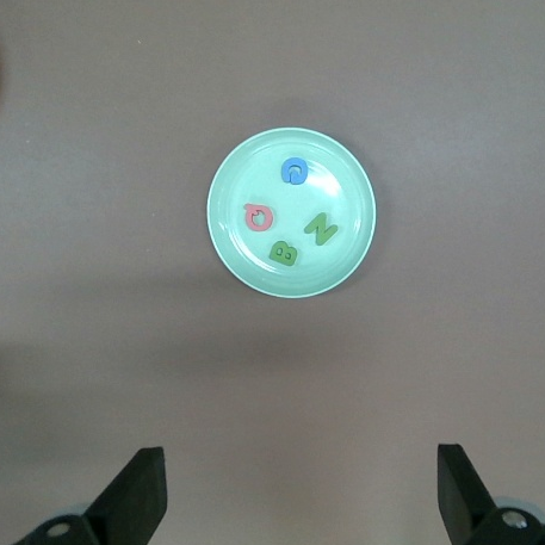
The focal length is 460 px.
the mint green plate seen at (290, 200)_width (metres): 0.197
